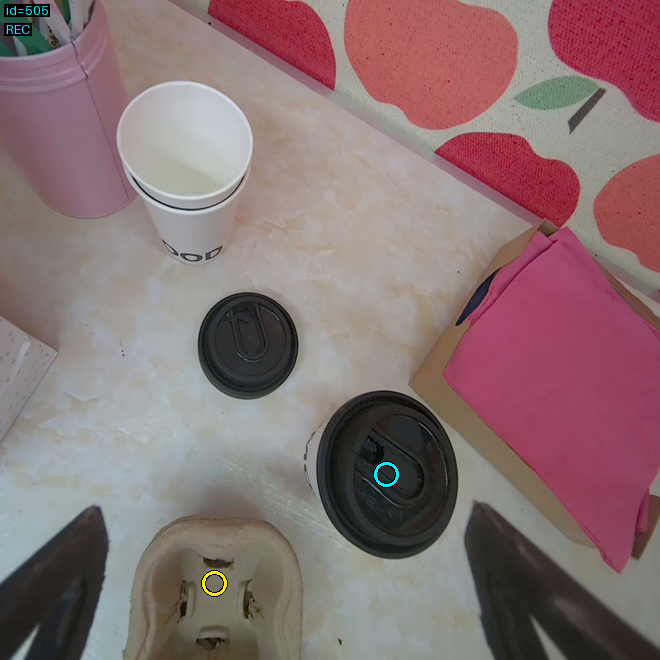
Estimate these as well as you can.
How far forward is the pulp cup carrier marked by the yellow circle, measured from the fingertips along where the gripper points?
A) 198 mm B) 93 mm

B

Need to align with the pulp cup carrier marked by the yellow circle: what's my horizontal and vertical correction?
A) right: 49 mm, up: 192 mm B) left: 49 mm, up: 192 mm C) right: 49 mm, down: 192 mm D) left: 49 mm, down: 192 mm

D

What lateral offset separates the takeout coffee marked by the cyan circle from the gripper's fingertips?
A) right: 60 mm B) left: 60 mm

A

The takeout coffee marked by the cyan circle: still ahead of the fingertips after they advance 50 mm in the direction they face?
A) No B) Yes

B

